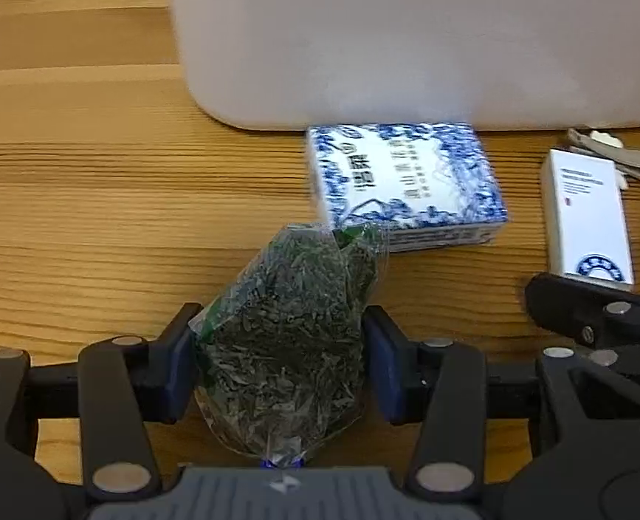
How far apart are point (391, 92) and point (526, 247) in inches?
3.08

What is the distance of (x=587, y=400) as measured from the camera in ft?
0.299

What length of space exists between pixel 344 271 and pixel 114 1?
0.718 ft

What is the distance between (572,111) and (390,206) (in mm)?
102

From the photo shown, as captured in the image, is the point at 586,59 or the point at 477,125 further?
the point at 477,125

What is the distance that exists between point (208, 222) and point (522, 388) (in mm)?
130

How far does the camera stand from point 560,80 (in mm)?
190

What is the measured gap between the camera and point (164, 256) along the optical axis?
0.185 metres

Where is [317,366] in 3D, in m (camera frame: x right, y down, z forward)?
(-0.001, 0.025, 0.129)

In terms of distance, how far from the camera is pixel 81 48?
0.237 metres

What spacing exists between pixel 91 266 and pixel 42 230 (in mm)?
26

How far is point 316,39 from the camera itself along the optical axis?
0.537 ft

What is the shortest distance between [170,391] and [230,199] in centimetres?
10.8

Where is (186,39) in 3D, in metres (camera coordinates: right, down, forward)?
(-0.046, -0.075, 0.175)

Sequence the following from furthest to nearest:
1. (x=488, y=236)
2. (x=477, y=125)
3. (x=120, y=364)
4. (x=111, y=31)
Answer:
1. (x=111, y=31)
2. (x=477, y=125)
3. (x=488, y=236)
4. (x=120, y=364)

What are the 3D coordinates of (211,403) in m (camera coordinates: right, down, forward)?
(-0.026, 0.036, 0.131)

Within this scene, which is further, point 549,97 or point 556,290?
point 549,97

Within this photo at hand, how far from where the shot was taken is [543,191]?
0.212 m

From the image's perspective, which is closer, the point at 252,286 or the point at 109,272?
the point at 252,286

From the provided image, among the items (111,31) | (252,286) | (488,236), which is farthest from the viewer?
(111,31)

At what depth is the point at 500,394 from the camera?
0.098 metres

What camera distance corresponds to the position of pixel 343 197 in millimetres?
176

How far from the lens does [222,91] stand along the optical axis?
0.620ft
